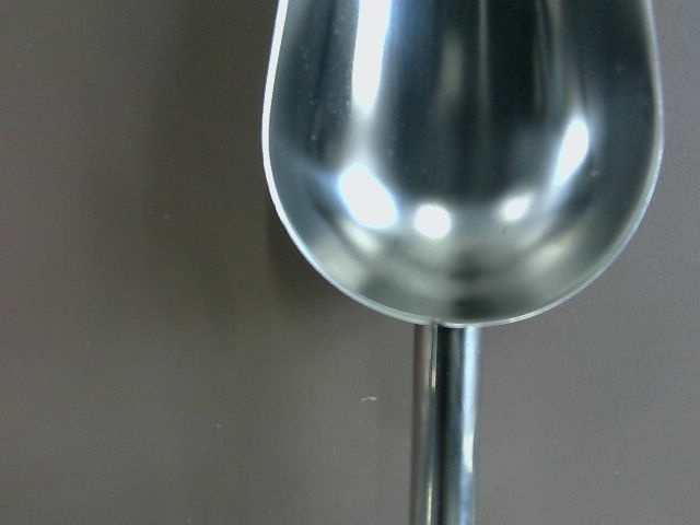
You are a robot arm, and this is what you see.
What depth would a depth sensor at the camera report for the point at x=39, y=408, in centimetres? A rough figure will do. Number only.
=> 19
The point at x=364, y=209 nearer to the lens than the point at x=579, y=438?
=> Yes
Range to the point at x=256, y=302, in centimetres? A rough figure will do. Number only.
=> 18
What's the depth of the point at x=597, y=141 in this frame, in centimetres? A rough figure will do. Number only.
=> 14
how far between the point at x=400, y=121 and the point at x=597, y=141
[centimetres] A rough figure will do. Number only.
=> 6
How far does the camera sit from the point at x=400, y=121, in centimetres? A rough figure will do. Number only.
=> 14
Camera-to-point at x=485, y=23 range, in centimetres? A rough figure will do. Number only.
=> 14
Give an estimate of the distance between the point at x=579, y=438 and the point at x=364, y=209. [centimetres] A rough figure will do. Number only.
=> 12
